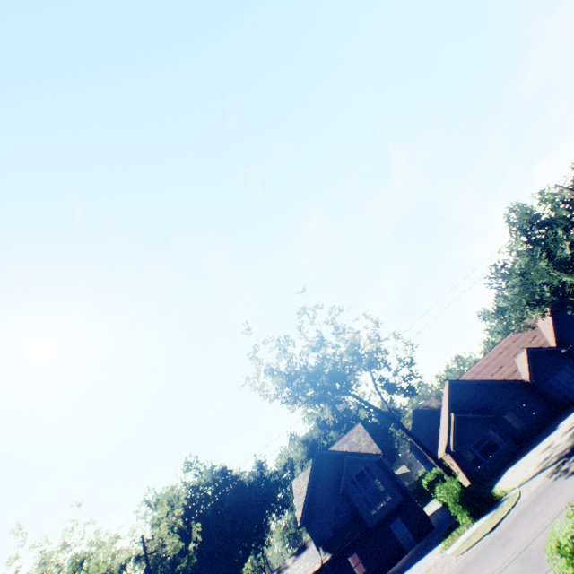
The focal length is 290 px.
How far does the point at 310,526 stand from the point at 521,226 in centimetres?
3672

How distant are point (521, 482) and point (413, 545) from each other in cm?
1383

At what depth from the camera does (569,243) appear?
23688 mm

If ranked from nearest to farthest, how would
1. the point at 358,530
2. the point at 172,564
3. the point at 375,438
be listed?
the point at 358,530
the point at 172,564
the point at 375,438

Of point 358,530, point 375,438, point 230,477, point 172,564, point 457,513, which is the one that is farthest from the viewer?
point 375,438

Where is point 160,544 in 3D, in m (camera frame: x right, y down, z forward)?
(-13.22, 27.05, 30.11)

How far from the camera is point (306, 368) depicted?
26.4m

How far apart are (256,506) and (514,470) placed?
54.1m

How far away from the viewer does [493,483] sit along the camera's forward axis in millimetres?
23141

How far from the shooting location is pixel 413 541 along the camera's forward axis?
25.9 m

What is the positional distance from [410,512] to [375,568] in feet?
18.4

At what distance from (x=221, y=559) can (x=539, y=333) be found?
5637 centimetres

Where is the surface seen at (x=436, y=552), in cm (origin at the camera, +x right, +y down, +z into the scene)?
(1007, 1794, 1936)

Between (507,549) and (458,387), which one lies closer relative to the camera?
(507,549)

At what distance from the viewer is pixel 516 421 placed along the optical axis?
116 ft

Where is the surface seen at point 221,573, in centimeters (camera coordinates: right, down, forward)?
(-1035, 4562, 4569)

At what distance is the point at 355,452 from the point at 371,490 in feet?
36.6

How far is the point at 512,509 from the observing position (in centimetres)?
1550

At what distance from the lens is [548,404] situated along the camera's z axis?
27.6m

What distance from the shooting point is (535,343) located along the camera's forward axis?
3195cm

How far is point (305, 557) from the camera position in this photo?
96.4 ft

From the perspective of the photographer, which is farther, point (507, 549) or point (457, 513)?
point (457, 513)

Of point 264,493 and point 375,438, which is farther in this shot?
point 375,438
